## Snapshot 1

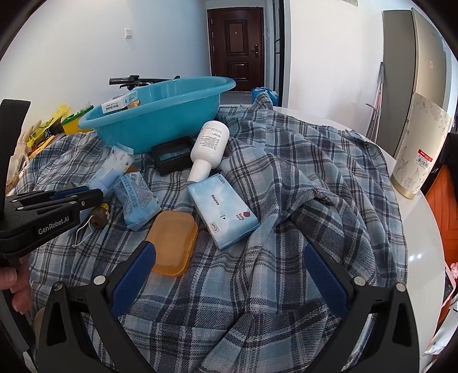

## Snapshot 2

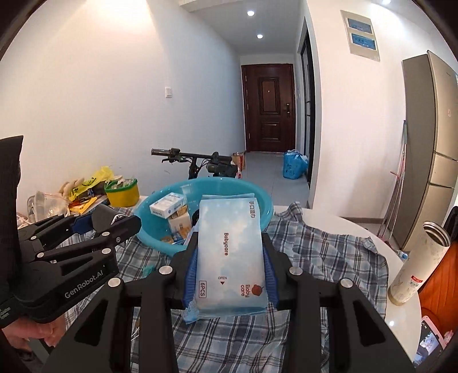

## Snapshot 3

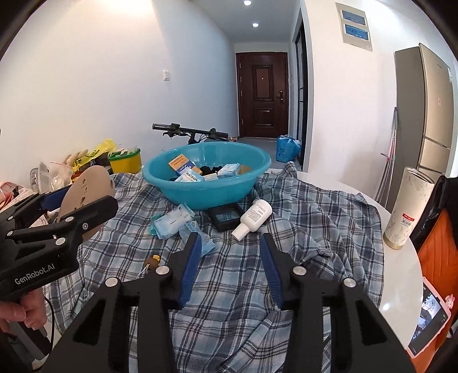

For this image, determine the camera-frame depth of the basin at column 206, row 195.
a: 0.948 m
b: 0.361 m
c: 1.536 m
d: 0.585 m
b: 0.361 m
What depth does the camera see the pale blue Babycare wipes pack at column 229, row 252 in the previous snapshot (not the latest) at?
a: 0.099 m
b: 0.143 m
a: 0.099 m
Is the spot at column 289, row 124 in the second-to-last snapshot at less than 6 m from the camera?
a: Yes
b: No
a: Yes
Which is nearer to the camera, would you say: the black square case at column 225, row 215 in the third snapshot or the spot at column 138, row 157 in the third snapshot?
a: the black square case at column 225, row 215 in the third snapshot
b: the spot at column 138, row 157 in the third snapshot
a: the black square case at column 225, row 215 in the third snapshot
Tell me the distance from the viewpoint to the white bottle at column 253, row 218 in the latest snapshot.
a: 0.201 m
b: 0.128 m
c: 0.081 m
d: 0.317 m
d: 0.317 m
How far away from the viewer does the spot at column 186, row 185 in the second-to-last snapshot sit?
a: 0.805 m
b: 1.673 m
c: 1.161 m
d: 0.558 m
d: 0.558 m
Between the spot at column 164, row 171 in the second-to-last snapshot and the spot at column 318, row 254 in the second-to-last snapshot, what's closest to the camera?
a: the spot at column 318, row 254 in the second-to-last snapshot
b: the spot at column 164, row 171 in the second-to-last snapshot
a: the spot at column 318, row 254 in the second-to-last snapshot
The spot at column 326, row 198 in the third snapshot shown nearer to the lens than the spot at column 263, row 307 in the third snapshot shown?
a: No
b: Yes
a: No
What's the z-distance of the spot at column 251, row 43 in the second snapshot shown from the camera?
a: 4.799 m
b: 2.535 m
b: 2.535 m
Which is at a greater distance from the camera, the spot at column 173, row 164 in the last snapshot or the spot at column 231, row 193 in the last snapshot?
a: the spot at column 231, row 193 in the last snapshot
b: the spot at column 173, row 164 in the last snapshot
b: the spot at column 173, row 164 in the last snapshot
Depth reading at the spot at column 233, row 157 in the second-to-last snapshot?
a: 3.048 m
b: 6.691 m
a: 3.048 m
